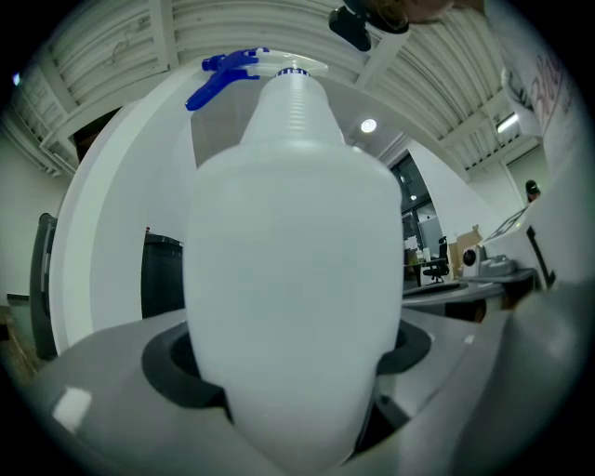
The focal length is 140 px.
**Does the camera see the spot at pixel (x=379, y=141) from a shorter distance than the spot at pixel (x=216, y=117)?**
No.

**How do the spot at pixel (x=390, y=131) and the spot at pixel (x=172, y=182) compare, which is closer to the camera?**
The spot at pixel (x=172, y=182).

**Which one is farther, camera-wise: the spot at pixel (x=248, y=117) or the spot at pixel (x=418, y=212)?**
The spot at pixel (x=418, y=212).

